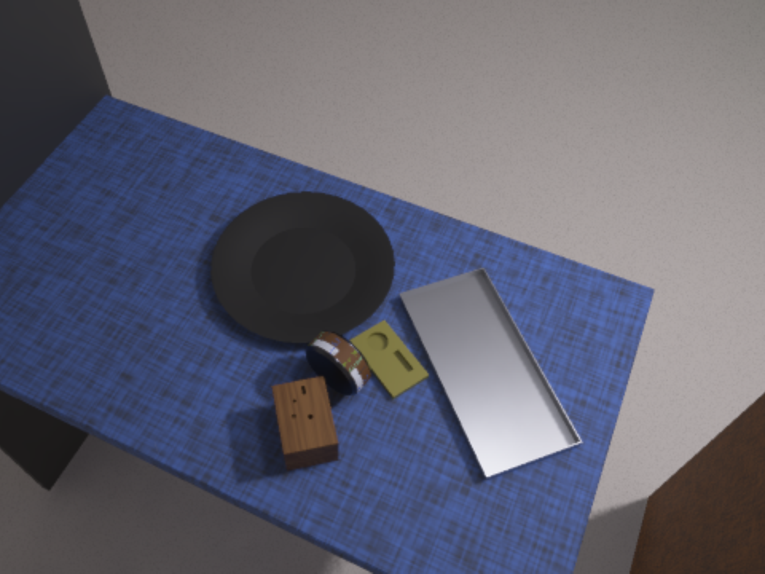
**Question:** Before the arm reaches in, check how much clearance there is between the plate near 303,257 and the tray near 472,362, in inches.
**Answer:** 0.6 in

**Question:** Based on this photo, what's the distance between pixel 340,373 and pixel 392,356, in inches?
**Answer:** 4.0 in

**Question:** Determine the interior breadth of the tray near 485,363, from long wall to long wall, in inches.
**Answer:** 4.9 in

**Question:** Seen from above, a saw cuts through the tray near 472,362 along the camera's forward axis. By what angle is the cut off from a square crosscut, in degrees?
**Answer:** 69 degrees

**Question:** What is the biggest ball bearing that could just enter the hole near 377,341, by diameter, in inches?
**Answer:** 1.1 in

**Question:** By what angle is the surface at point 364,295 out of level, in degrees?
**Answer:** 19 degrees

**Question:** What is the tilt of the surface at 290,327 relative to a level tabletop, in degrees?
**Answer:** 19 degrees

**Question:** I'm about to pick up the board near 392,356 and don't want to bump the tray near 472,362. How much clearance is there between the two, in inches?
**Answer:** 0.4 in

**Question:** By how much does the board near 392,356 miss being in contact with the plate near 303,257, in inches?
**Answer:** 0.5 in

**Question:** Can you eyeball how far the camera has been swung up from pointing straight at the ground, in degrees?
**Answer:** 33 degrees

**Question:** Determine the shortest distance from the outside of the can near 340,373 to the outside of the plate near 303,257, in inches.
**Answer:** 0.4 in

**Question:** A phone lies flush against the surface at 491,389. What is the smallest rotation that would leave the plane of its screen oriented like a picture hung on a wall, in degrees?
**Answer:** 90 degrees

